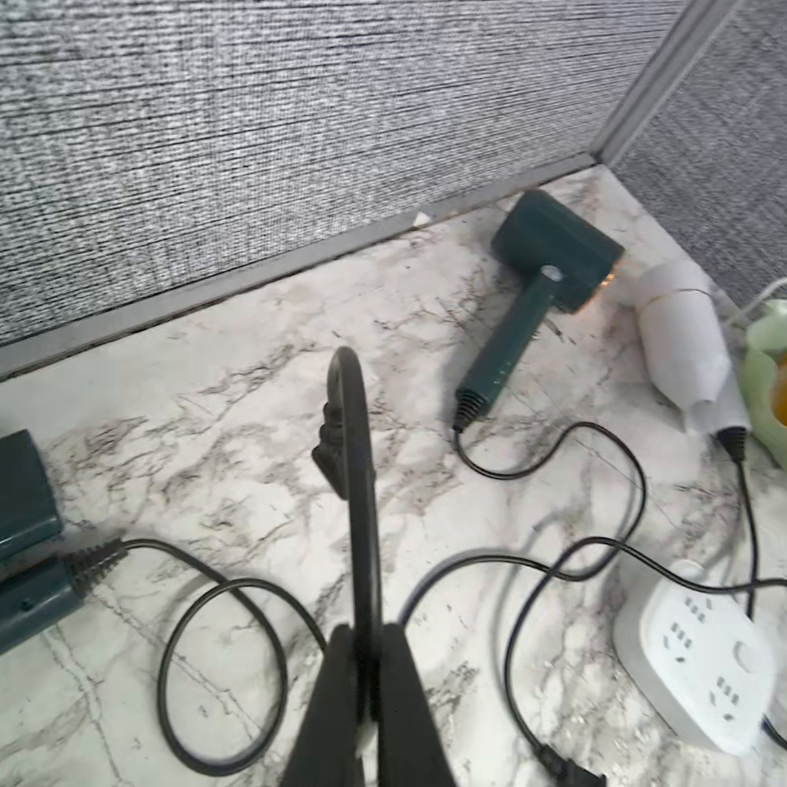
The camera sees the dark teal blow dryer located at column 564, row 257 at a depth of 43 cm.
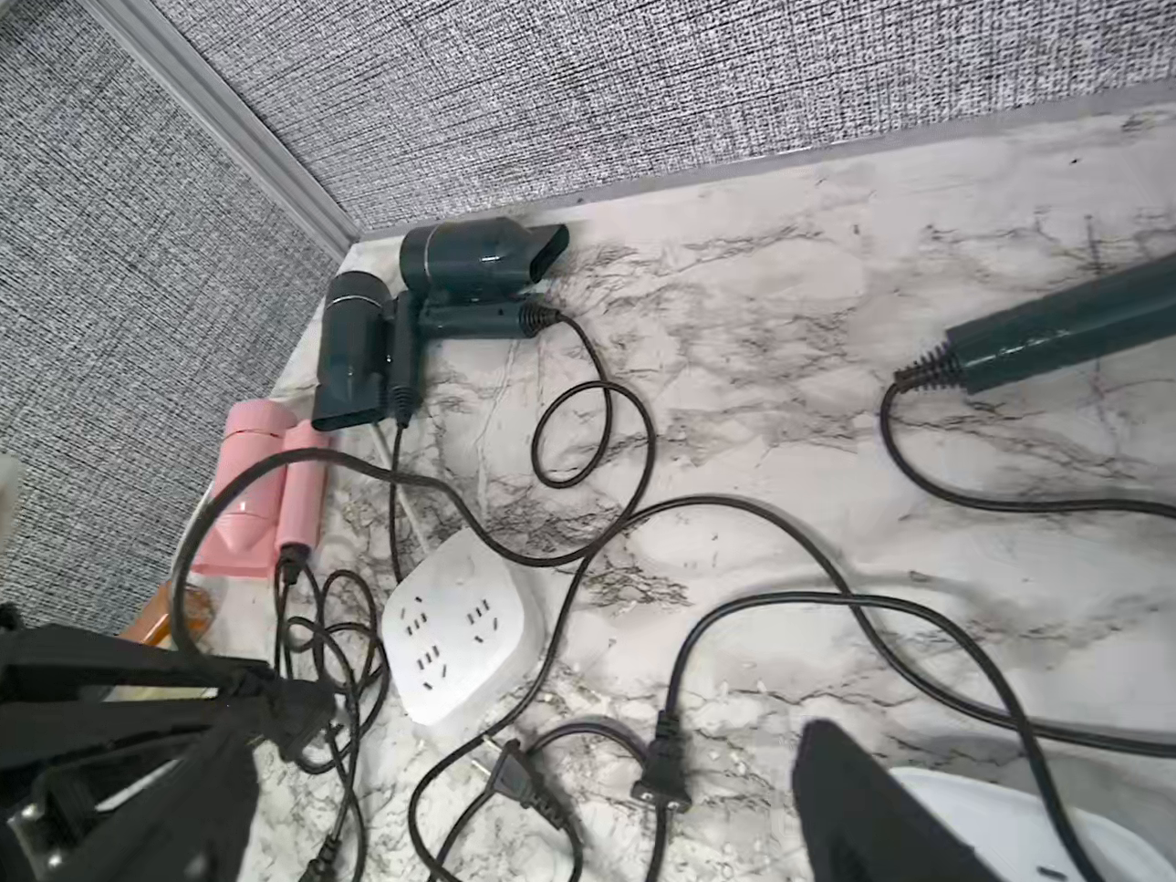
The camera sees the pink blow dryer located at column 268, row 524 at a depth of 55 cm.
